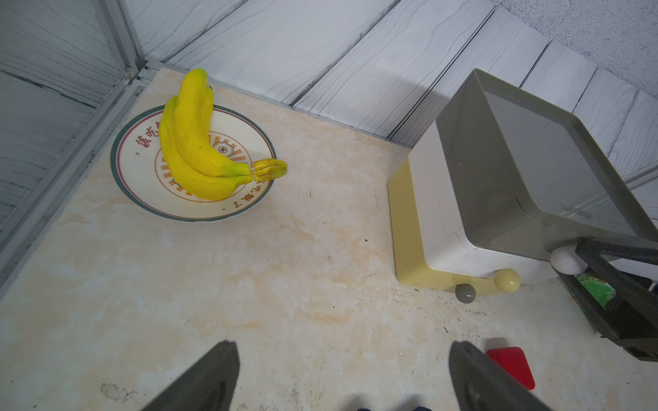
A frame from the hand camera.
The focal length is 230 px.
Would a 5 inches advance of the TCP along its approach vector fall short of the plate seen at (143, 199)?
Yes.
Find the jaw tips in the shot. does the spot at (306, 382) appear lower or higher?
Lower.
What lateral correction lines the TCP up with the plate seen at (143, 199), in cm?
23.1 centimetres left.
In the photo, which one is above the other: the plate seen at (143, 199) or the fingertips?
The plate seen at (143, 199).
